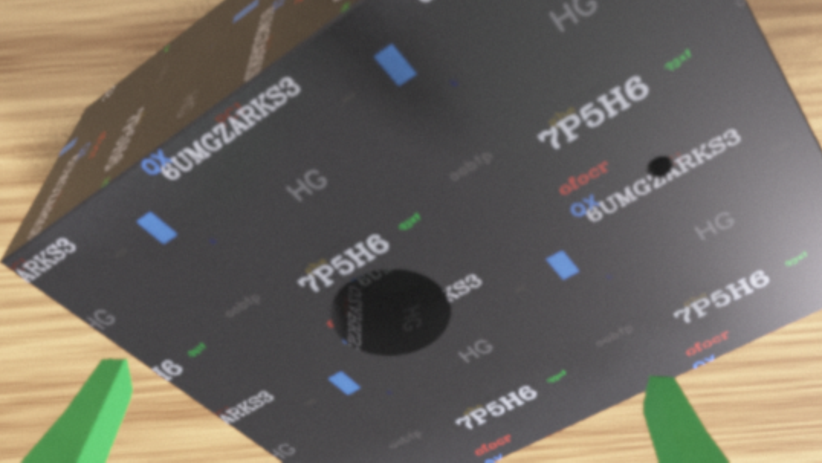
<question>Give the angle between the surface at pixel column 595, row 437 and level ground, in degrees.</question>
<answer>0 deg</answer>
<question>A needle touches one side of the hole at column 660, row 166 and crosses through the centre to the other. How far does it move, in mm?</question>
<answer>4 mm</answer>
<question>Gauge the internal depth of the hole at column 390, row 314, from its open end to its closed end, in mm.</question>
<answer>18 mm</answer>
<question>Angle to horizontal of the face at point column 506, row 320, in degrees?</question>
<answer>0 deg</answer>
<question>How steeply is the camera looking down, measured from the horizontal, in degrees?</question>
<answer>51 deg</answer>
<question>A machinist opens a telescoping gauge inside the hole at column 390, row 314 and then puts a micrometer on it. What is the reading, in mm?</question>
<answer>23 mm</answer>
